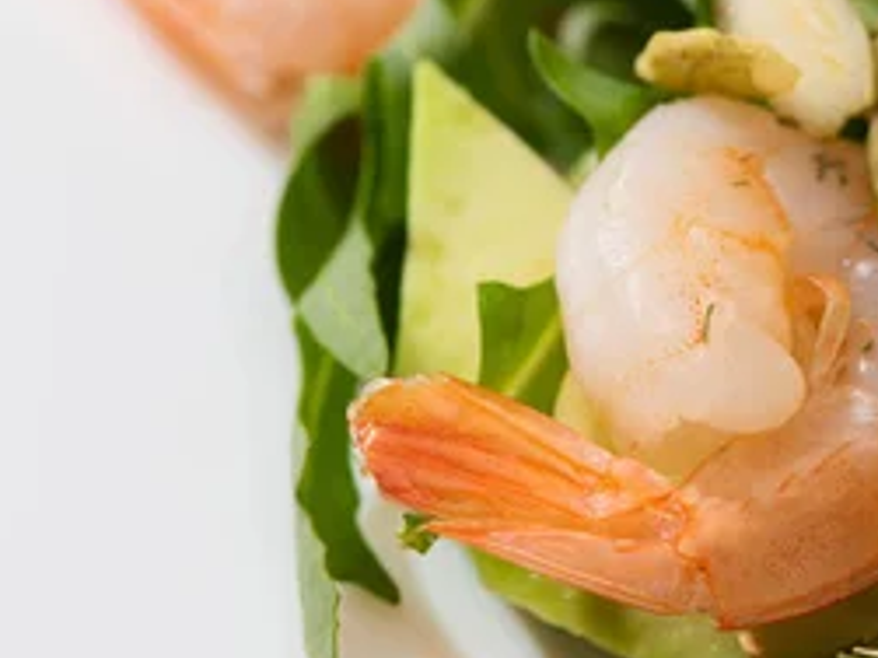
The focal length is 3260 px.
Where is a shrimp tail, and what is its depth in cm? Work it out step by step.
Pixel: (529, 491)
Endpoints: (355, 404), (708, 589)
Span in the image = sqrt((708 - 355)^2 + (589 - 404)^2) = 399 px
Physical span: about 2.4 cm
Distance = focal length * physical span / span in the image = 3260 * 2.4 / 399 = 19.6 cm
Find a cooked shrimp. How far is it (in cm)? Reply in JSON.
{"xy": [718, 386], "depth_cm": 20.0}
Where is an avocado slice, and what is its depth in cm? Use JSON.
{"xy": [439, 337], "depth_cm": 22.4}
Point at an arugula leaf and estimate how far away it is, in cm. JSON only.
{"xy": [341, 334], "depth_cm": 22.4}
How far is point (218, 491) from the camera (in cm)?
22.3
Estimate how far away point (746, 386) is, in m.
0.199
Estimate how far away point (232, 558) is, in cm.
22.0
